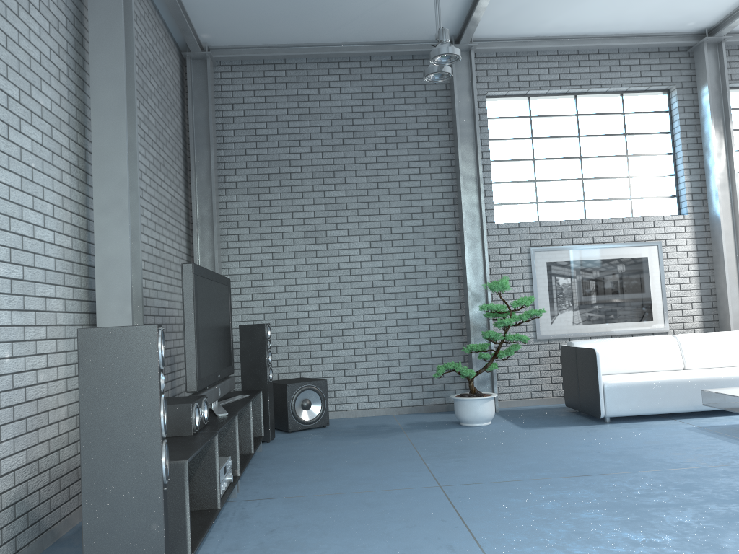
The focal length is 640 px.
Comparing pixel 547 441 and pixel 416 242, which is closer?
pixel 547 441

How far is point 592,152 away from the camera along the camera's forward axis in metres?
7.38

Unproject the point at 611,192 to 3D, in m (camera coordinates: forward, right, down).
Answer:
(7.36, 2.78, -0.97)

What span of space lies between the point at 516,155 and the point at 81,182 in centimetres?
494

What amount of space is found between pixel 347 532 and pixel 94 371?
162cm

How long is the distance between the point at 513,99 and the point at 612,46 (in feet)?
3.87

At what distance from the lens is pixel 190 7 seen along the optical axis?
593 centimetres

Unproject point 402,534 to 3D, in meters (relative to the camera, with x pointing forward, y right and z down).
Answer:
(3.03, 0.16, 1.22)

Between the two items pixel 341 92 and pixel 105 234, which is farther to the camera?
pixel 341 92

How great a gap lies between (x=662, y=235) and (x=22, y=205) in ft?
21.0

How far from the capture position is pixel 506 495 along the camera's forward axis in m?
3.57

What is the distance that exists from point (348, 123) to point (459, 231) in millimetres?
1700

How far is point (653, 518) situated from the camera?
10.0 feet

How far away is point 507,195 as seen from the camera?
729 centimetres

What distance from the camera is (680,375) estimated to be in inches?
223

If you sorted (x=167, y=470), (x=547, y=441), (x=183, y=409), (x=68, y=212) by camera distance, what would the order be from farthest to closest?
(x=547, y=441), (x=68, y=212), (x=183, y=409), (x=167, y=470)

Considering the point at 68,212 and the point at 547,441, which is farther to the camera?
the point at 547,441

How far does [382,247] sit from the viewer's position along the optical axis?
6960mm

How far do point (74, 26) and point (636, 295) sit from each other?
19.6ft

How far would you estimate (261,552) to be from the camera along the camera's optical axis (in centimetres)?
290

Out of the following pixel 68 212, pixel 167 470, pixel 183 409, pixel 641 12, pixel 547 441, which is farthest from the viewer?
pixel 641 12

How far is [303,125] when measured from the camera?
23.0 ft

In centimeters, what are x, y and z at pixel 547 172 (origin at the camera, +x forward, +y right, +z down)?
(733, 204, -119)
